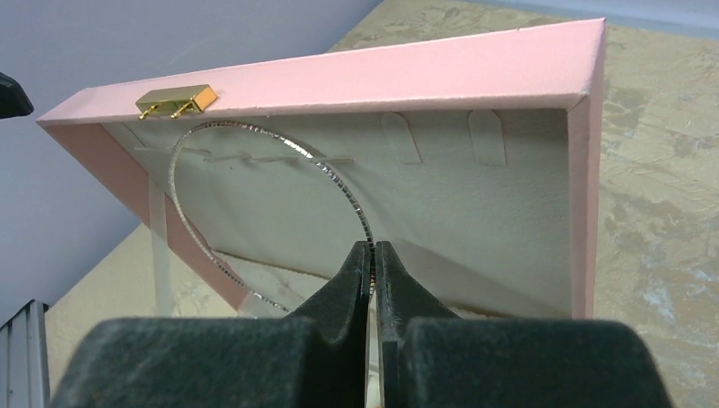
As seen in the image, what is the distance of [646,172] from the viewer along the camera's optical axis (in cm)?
29.5

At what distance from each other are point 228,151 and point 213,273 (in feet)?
0.456

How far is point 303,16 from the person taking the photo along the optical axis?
1.990 ft

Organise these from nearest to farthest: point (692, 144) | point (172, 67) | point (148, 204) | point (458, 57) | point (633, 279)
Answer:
1. point (458, 57)
2. point (148, 204)
3. point (633, 279)
4. point (692, 144)
5. point (172, 67)

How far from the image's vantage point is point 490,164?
0.105m

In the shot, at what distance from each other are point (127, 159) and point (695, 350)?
1.129 feet

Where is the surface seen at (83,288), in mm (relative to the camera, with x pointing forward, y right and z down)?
(548, -374, 115)

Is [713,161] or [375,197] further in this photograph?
[713,161]

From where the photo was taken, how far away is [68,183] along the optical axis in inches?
20.75

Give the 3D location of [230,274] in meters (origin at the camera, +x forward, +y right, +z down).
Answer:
(0.263, -0.084, 0.046)

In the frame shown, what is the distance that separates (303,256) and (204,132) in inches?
3.16

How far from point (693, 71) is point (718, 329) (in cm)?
22.6

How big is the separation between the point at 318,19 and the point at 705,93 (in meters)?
0.508

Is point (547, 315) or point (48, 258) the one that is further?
point (48, 258)

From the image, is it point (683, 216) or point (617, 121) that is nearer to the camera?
point (683, 216)

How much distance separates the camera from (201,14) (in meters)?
0.529

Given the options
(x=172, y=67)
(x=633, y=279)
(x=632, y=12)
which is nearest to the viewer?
(x=633, y=279)

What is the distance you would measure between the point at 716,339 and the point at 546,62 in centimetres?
25.7

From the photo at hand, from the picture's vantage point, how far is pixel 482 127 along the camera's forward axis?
0.317 feet

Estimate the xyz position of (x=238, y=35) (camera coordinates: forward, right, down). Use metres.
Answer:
(0.566, -0.170, -0.238)

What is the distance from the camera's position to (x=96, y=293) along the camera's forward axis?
52.9 cm

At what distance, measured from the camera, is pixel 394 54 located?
0.095m

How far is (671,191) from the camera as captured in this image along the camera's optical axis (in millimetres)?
280
